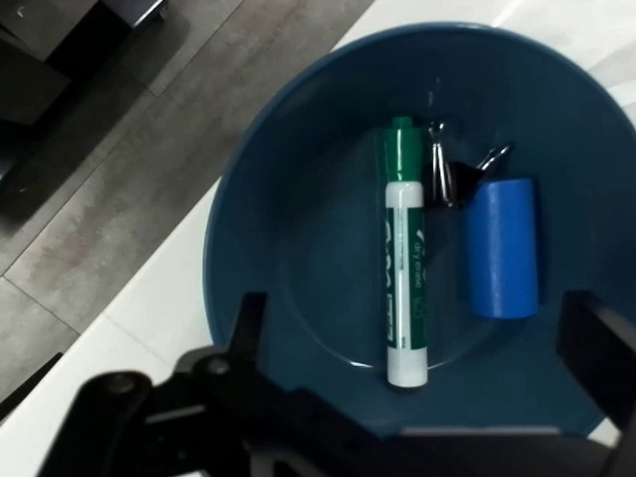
the blue bowl at column 319, row 266 range from camera: 253 mm
the marker at column 405, row 266 range from camera: 239 mm
distance from the marker at column 405, row 266 to the blue bowl at column 319, row 266: 40 mm
front-most of the black binder clip at column 464, row 182, pixel column 34, row 99: the black binder clip at column 464, row 182
